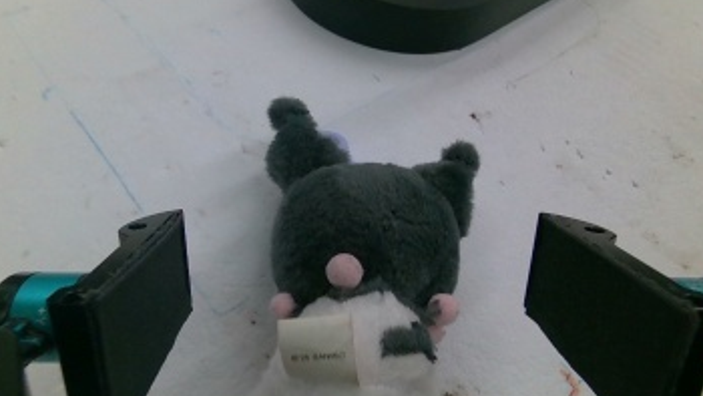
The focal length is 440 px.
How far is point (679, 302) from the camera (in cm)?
6.3
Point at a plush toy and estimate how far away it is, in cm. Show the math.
Location: (372, 218)
Endpoints: (273, 275), (452, 290)
Span in the image = √((452 − 273)² + (290 − 275)²) = 180 px
Real span ≈ 5.7 cm
Distance from the camera = focal length × real span ÷ span in the image = 440 × 5.7 ÷ 180 = 13.9 cm
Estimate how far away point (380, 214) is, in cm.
13.3
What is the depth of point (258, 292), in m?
0.172
